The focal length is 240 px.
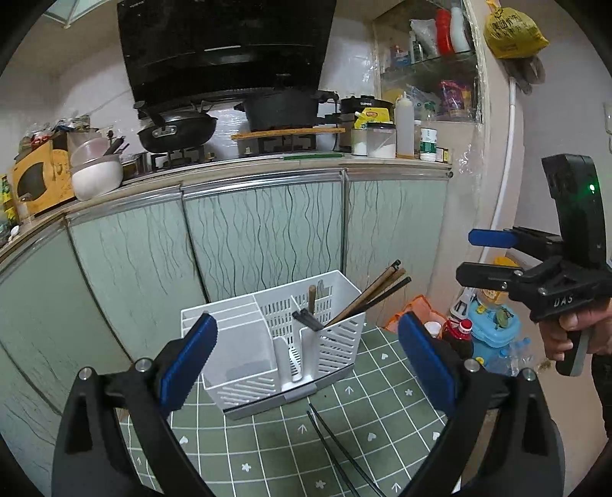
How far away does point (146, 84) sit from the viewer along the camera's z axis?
0.653 meters

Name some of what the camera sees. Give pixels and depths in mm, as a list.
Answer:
- green patterned mat (267, 450): 252 mm

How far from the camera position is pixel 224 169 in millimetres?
553

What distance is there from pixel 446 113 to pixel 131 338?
59.67 inches

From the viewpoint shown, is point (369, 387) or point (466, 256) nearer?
point (369, 387)

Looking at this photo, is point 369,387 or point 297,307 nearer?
point 297,307

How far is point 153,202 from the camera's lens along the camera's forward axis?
0.526 metres

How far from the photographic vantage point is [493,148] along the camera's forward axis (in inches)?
20.48

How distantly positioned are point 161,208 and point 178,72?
27.42 inches

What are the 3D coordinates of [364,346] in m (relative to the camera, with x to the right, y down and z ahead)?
(0.120, 0.190, 0.447)

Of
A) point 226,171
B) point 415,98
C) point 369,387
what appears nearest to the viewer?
point 369,387

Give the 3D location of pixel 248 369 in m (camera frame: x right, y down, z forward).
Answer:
(-0.077, 0.155, 0.281)

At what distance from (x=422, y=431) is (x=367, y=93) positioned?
55.11 inches

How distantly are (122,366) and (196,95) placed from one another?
4.038ft

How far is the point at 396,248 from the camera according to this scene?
0.777m

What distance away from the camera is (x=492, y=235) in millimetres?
195

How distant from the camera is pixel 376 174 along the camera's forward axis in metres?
0.643

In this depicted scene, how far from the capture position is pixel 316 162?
0.601 m
